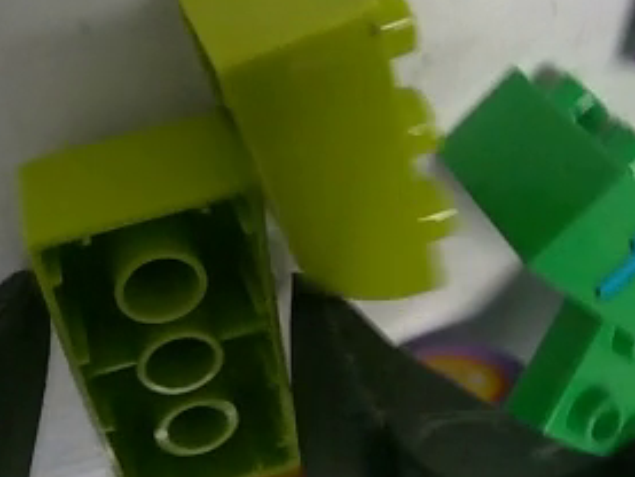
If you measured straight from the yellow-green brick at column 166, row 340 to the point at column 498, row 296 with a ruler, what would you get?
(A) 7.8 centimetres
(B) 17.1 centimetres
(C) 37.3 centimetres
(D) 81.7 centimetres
(A)
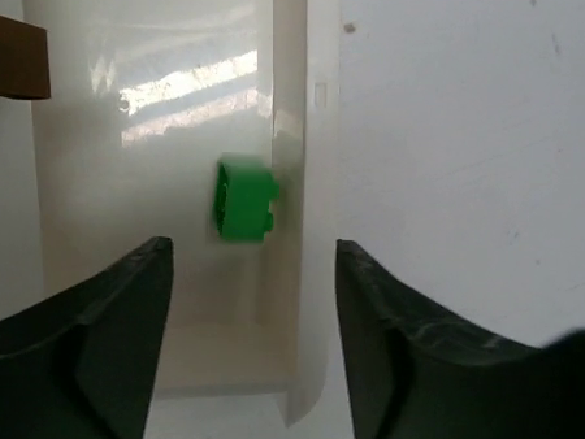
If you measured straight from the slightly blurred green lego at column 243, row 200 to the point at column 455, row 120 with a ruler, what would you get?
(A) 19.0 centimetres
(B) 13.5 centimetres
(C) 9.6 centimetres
(B)
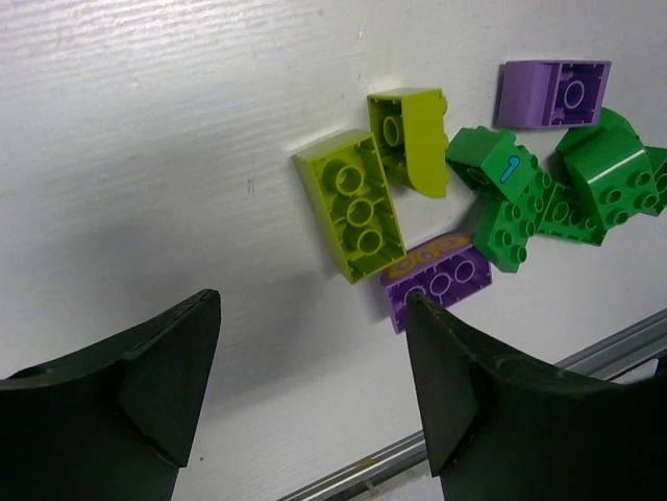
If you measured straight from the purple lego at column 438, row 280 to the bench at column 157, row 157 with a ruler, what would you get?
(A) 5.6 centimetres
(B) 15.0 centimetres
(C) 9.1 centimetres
(B)
